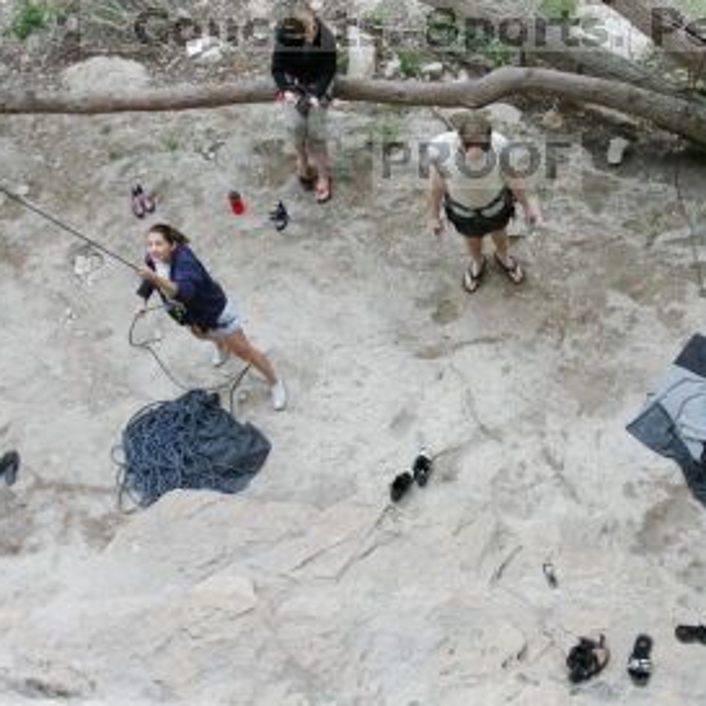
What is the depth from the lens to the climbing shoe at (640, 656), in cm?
420.3
